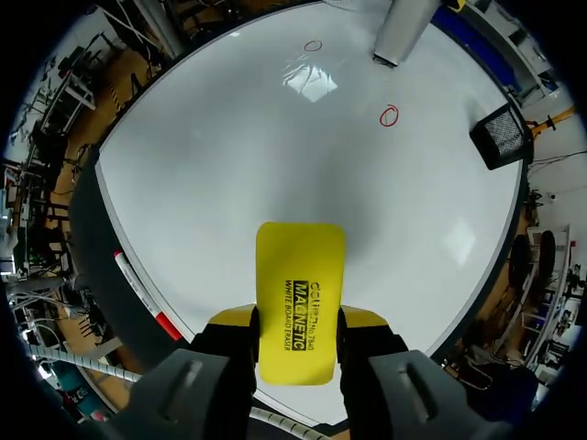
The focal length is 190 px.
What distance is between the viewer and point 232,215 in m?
0.178

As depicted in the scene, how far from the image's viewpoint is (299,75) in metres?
0.188

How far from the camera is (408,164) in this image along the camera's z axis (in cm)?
18.3

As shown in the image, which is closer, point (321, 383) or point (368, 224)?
point (321, 383)

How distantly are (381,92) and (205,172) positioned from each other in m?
0.233

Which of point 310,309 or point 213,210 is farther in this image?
point 213,210

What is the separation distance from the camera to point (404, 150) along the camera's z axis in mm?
184

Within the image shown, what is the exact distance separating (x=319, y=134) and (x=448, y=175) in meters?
0.169

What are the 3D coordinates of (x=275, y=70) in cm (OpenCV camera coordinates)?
(-2.9, -19.8, 18.8)

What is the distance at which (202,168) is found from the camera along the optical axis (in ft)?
0.592

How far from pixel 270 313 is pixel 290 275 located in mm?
23

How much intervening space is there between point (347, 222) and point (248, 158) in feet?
0.380

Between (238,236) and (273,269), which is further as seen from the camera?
(238,236)

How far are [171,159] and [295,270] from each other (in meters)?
0.197

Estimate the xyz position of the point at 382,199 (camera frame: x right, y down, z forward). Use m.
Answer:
(0.084, -0.025, 0.181)

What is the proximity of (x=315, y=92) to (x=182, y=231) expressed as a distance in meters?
0.214

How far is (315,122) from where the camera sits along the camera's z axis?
184mm

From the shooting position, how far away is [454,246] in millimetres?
179

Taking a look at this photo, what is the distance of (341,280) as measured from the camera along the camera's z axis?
0.095 m

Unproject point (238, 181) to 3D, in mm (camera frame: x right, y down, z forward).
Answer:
(-59, -42, 180)

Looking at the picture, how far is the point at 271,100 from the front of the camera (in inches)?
7.31
